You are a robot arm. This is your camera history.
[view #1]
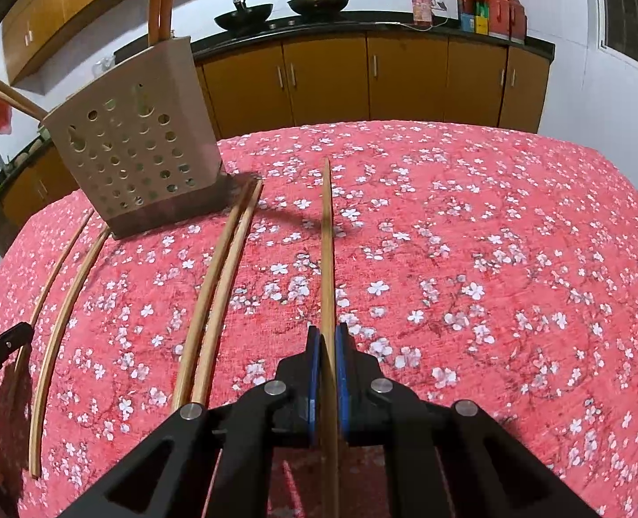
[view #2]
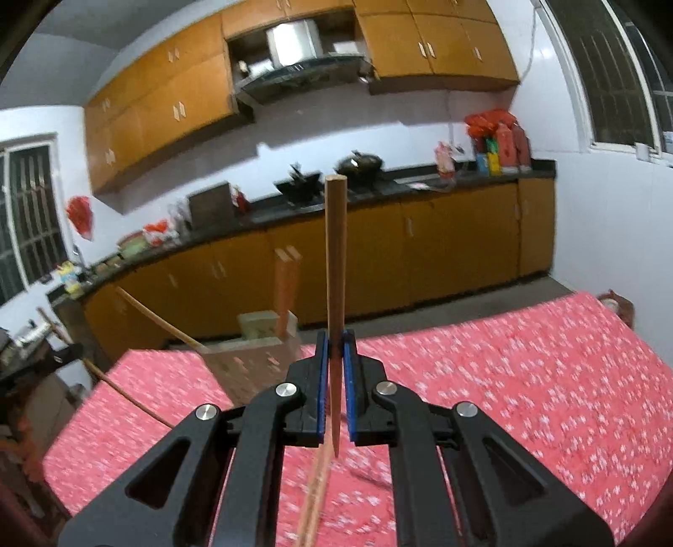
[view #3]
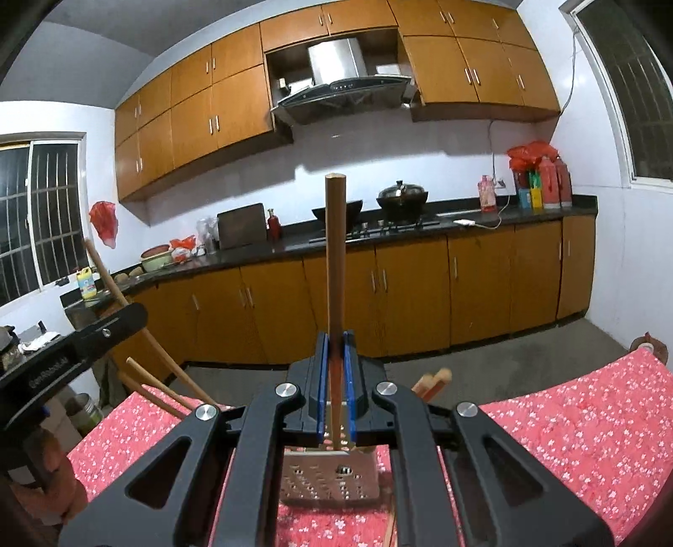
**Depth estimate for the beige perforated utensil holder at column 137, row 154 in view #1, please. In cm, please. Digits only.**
16.5

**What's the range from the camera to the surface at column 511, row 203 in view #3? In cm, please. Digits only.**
159.1

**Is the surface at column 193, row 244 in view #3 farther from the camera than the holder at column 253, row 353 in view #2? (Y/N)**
Y.

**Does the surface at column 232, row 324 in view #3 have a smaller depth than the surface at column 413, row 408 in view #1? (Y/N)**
N.

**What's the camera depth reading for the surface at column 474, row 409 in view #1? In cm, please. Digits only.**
6.2

